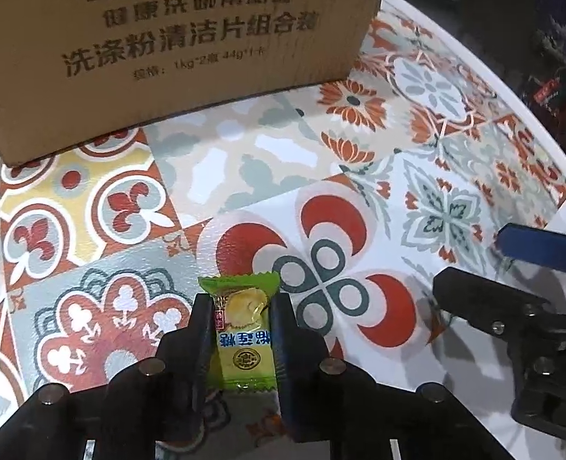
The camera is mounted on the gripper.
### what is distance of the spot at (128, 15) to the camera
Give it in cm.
10.9 cm.

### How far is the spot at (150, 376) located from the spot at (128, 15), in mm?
135 mm.

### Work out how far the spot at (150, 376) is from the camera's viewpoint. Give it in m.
0.071 m.

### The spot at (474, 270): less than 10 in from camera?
Yes.

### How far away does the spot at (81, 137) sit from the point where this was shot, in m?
0.153 m.

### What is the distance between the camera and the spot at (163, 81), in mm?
152 mm.

